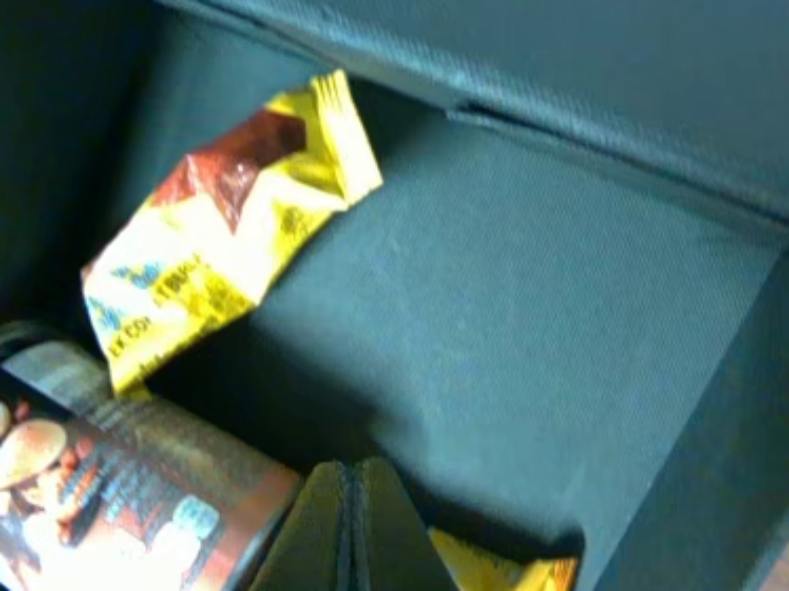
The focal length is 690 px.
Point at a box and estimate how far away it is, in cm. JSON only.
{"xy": [593, 328], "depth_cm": 18.5}
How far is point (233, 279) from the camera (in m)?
0.194
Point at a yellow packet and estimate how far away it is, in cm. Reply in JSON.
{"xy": [186, 271], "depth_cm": 19.3}
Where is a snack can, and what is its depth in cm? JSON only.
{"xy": [87, 492], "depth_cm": 16.8}
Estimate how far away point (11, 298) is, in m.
0.207
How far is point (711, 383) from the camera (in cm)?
17.4
